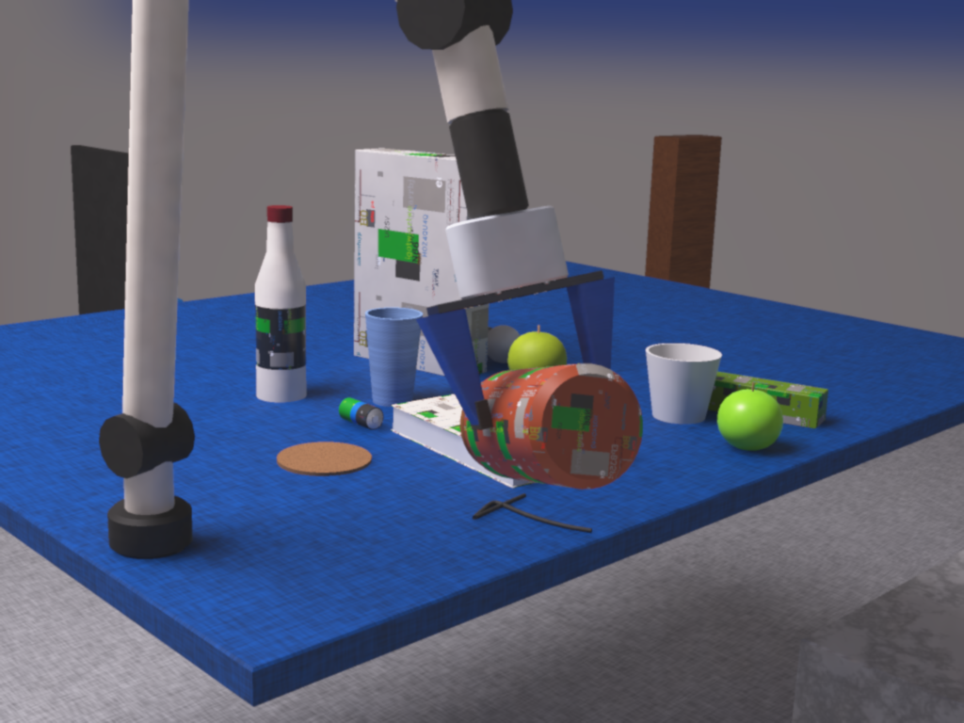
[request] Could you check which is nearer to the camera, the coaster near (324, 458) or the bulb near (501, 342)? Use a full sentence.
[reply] Between the coaster near (324, 458) and the bulb near (501, 342), the one that comes first in depth is the coaster.
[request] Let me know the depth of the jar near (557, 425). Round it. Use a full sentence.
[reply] The camera depth at the jar near (557, 425) is 0.7 m.
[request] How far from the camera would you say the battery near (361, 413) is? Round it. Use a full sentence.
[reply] In this image, the depth of the battery near (361, 413) is roughly 1.4 m.
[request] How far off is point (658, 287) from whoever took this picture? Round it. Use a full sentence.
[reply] Relative to the camera, point (658, 287) sits at a depth of 2.3 m.
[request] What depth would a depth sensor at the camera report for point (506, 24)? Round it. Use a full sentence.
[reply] From the lens, point (506, 24) is about 0.8 m away.
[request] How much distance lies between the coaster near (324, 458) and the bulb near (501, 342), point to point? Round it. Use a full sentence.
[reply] The 3D distance between the coaster near (324, 458) and the bulb near (501, 342) comes to 0.5 m.
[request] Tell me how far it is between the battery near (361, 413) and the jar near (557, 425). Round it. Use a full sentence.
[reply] From the battery near (361, 413) to the jar near (557, 425) it is 0.7 m.
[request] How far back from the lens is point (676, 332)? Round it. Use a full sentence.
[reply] The picture puts point (676, 332) at a depth of 1.9 m.
